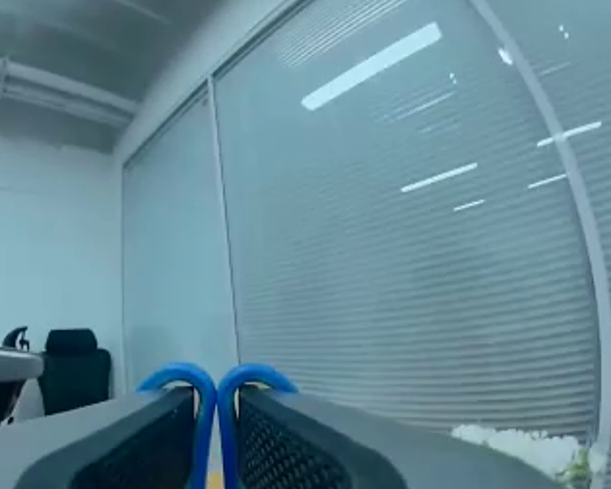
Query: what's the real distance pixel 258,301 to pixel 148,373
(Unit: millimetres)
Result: 979 mm
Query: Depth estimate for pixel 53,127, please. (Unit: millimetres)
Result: 1651 mm
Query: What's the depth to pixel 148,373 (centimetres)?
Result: 145.0 cm
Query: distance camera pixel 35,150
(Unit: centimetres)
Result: 151.3 cm
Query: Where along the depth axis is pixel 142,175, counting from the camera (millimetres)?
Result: 1689 mm
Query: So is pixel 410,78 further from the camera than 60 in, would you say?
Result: no
